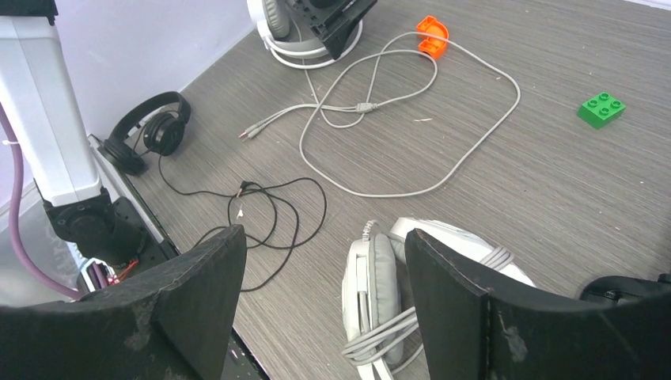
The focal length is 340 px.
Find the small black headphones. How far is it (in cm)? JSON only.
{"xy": [164, 127], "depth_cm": 54.0}
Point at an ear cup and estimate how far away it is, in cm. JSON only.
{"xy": [275, 24], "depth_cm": 58.6}
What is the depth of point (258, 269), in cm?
44.4
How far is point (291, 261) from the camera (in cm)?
43.7
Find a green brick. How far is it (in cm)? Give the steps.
Position in the image: (602, 108)
Edge pixels: (594, 97), (609, 122)
Apparent size = √((609 − 594)² + (122 − 97)²) = 29 px
True size ≈ 3.5 cm
Depth = focal length × true size ÷ apparent size = 340 × 3.5 ÷ 29 = 41.0 cm
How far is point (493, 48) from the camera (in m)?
0.512
